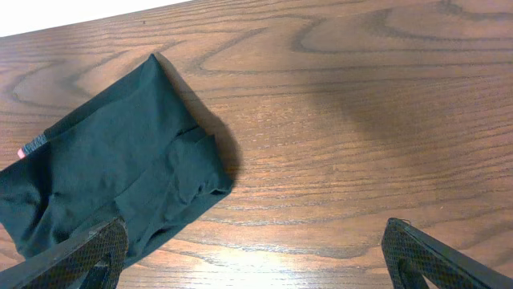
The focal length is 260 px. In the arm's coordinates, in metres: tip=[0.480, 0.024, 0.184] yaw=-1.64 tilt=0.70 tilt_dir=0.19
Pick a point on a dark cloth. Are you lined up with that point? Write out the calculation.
Dark cloth: pixel (123, 161)
Going straight down, the gripper lands at: (293, 218)
Offset right in the image ≈ -0.205 m
Offset up in the image ≈ 0.065 m
Image right, in the arm's axes = (cos(yaw), sin(yaw)) = (cos(-1.64), sin(-1.64)) = (-0.069, -0.998)
Image up, in the arm's axes = (-sin(yaw), cos(yaw)) = (0.998, -0.069)
Move = offset right × image right + offset up × image up = -0.205 × (-0.069, -0.998) + 0.065 × (0.998, -0.069) = (0.079, 0.200) m
Target = tip + move = (0.480, 0.024) + (0.079, 0.200) = (0.559, 0.224) m
Distance to move = √(0.079² + 0.200²) = 0.215 m
Lined up (within 0.02 m)? 0.215 ≥ 0.02, so no
